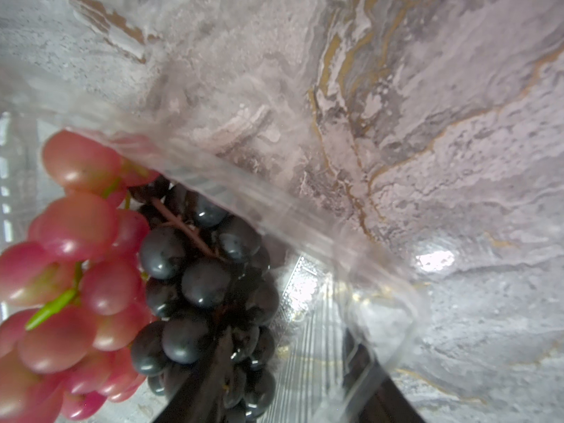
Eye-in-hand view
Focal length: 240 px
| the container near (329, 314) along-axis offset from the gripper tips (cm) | 2.3 |
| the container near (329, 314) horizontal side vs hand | right |
